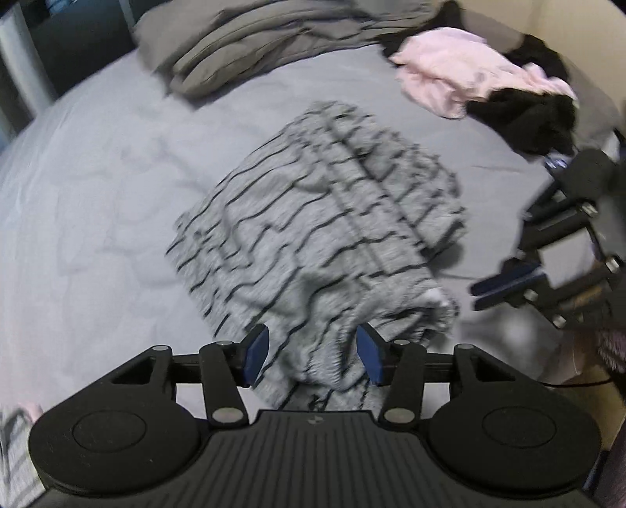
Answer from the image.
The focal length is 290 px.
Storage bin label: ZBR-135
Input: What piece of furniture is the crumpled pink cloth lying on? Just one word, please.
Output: Bed
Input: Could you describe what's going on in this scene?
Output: A black gripper with blue-tipped fingers is reaching over a bed covered with a light grey sheet, where a striped cloth lies rumpled. More fabric is piled towards the back, including grey bedding and a heap of pink and black cloth. Part of another dark mechanical gripper comes in from the right.
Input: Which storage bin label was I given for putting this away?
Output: ZBR-135
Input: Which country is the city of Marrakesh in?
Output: Marrakesh is in Morocco.
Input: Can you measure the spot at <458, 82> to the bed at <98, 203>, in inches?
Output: 24.4 inches
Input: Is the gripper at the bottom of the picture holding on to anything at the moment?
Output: It doesn't appear to be holding anything; its jaws are open in front of a striped grey cloth.
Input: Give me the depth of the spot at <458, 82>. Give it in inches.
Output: 15.0 inches
